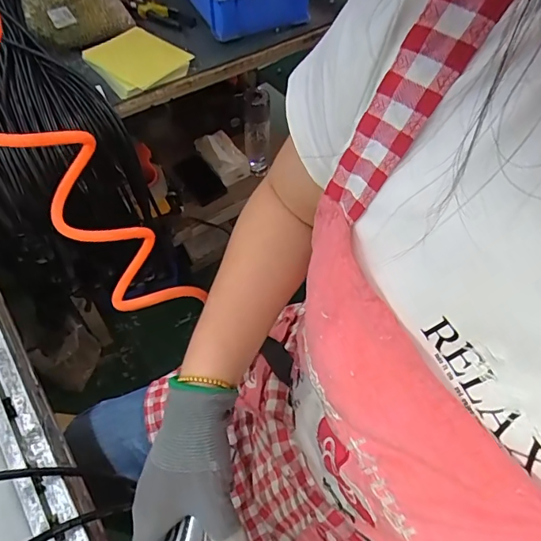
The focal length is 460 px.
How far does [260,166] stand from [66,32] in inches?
22.49

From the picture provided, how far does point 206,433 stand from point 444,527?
15.8 centimetres

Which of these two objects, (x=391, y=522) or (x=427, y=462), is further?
(x=391, y=522)

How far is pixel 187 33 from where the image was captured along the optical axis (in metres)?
0.88

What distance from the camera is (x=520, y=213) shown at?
0.19 metres

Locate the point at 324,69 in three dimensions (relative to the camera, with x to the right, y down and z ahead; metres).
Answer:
(0.033, -0.122, 0.281)

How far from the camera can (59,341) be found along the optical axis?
1.14 m

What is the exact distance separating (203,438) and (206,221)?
0.90 meters

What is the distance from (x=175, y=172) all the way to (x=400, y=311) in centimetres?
107.7

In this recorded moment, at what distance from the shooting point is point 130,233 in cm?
36.1

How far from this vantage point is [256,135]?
3.924 feet

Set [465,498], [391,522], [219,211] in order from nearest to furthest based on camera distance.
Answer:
[465,498] < [391,522] < [219,211]

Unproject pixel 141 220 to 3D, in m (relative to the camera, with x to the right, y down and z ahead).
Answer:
(-0.304, -0.119, 1.095)

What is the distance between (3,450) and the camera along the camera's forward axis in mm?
454

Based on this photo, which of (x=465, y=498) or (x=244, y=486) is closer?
(x=465, y=498)

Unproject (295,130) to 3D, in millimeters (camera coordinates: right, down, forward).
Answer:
(17, -95, 312)

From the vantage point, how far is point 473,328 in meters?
0.21

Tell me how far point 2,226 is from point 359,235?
68.1 centimetres

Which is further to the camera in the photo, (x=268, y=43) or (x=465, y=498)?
(x=268, y=43)

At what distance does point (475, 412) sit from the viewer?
21.7cm

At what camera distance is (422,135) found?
0.694 ft

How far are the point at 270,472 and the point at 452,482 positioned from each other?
0.955ft

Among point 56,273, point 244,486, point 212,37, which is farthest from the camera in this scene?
point 212,37
